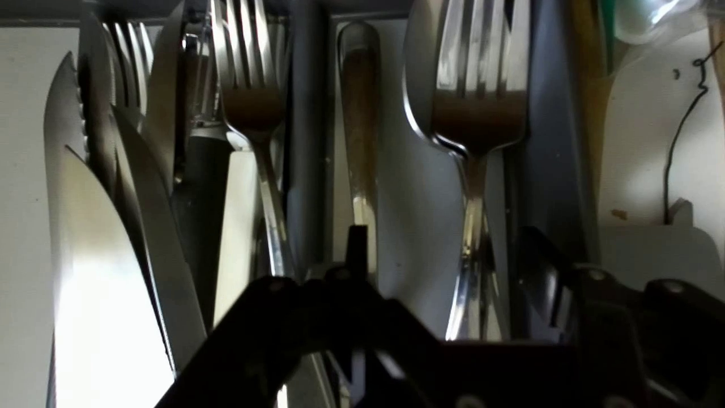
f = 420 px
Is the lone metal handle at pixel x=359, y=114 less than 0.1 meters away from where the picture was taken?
no

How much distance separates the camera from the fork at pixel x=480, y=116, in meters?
0.184

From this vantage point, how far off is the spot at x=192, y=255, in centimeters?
18.7

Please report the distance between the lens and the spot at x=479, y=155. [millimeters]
183

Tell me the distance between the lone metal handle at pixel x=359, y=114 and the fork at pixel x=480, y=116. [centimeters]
5.6

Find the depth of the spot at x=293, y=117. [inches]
7.7

